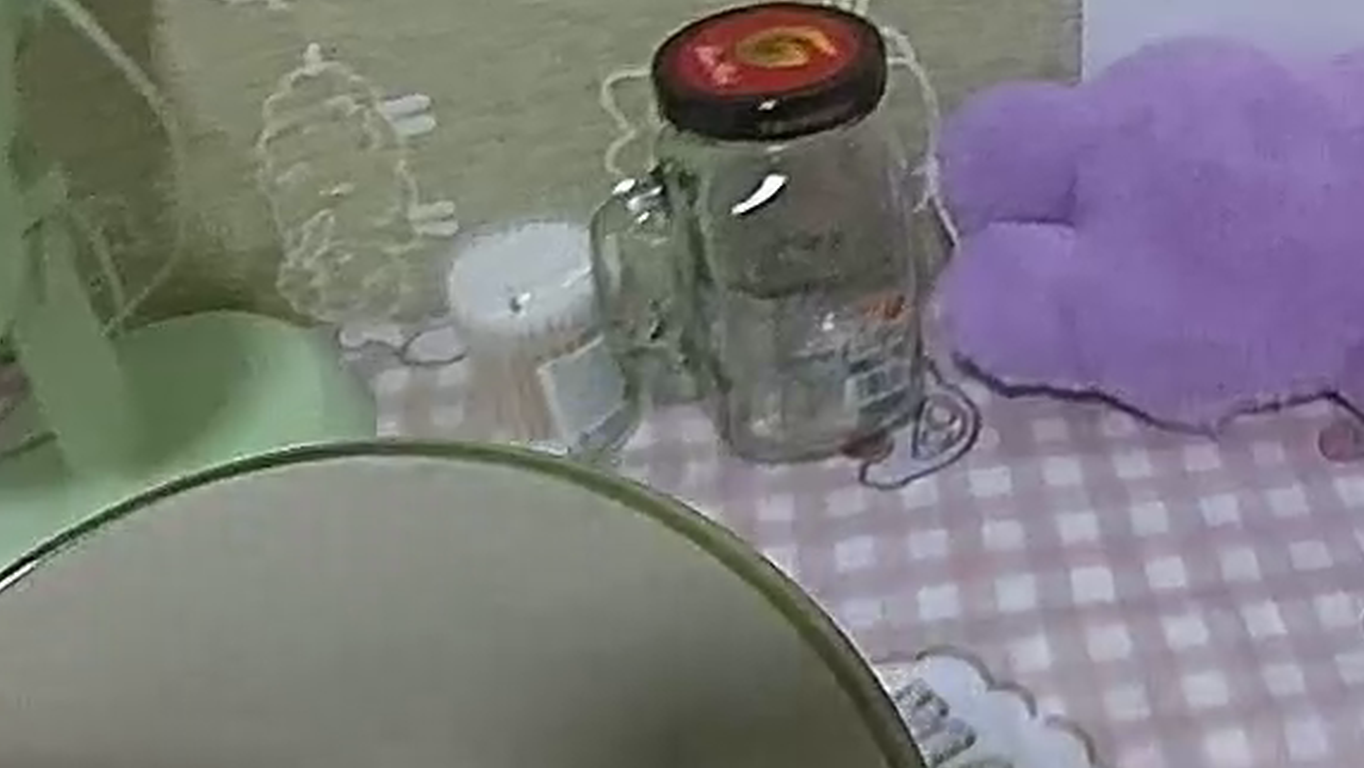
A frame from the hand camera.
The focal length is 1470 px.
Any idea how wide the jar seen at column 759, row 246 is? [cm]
10

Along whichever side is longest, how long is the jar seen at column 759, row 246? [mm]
150

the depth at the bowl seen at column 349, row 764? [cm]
15

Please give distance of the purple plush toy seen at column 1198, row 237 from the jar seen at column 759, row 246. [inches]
6

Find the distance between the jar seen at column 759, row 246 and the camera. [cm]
44

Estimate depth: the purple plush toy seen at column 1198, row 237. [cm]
47

